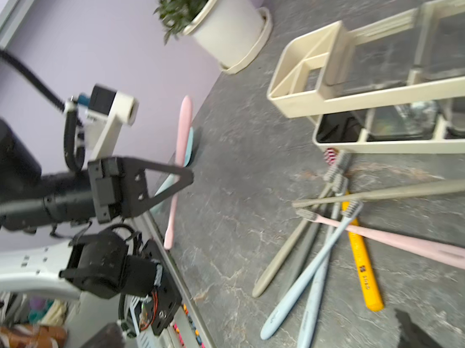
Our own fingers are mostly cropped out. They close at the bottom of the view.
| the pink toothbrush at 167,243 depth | 418mm |
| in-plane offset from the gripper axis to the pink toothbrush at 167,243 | Left by 136mm, down by 175mm |
